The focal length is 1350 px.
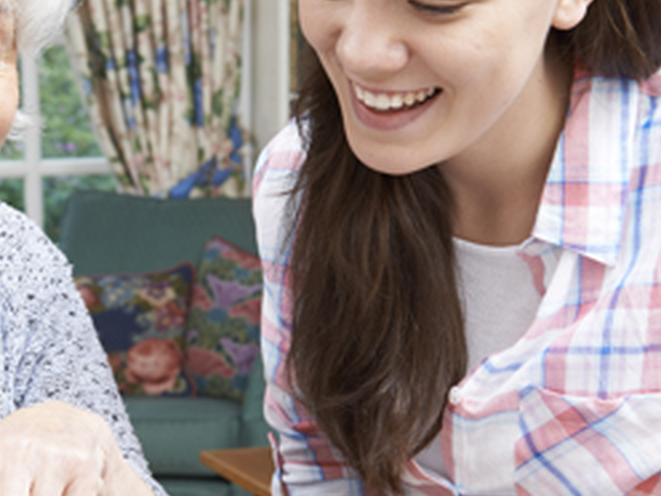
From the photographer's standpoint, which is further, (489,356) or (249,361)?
(249,361)

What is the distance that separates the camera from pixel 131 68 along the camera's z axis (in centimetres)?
451

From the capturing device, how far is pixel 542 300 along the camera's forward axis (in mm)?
1099

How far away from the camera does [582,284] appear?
105 cm

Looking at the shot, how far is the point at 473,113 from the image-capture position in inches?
38.2

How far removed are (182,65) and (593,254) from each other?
365cm

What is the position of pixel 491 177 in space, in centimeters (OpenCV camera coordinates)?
(13, -6, 112)

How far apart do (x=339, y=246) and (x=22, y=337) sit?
0.89 feet

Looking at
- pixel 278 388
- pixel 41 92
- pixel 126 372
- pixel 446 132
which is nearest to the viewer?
pixel 446 132

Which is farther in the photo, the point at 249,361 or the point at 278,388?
the point at 249,361

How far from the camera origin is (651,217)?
104 centimetres

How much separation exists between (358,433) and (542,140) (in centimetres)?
28

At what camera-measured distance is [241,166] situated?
4.76 m

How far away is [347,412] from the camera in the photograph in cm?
112

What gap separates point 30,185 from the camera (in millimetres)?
4631

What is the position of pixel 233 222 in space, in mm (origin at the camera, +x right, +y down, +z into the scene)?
(-296, -77, 4110)

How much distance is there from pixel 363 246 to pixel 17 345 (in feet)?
0.97

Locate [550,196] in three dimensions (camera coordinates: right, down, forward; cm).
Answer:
(16, -4, 106)

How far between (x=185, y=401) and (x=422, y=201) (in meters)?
2.52

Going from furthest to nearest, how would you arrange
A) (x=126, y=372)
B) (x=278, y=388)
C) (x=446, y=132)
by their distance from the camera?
(x=126, y=372), (x=278, y=388), (x=446, y=132)

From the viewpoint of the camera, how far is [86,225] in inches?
161

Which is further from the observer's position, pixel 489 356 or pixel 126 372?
pixel 126 372

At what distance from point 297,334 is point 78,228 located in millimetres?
3037
